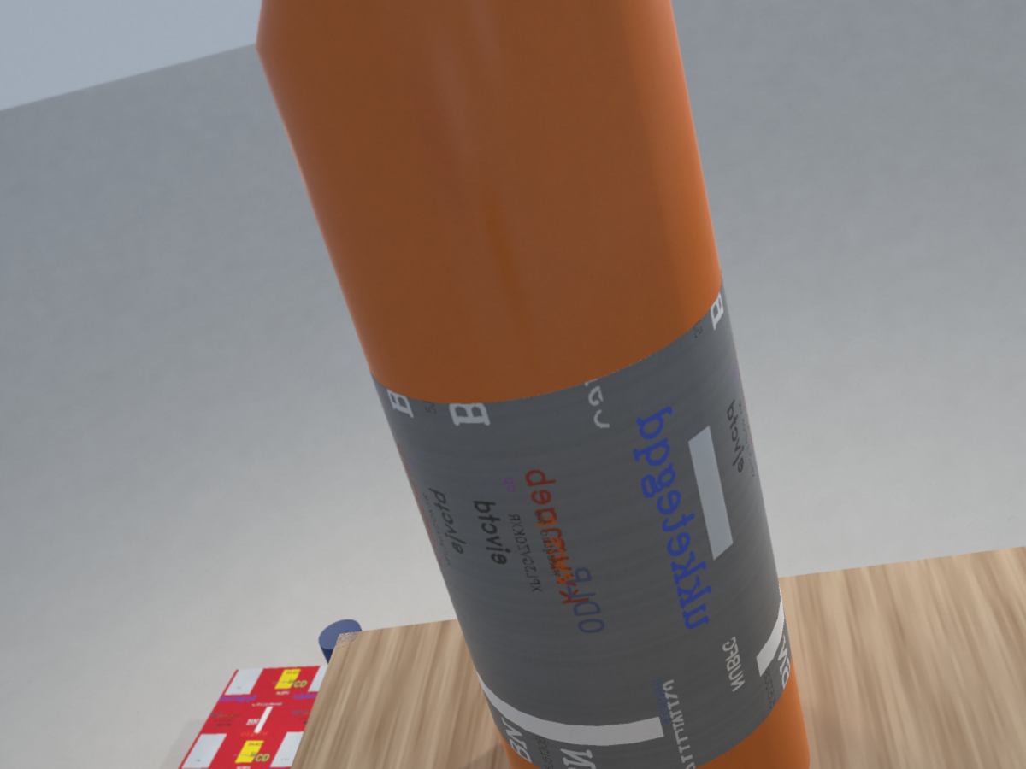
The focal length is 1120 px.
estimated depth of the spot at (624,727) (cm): 27.8
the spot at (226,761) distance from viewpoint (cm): 79.4
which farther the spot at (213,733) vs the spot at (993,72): spot at (993,72)
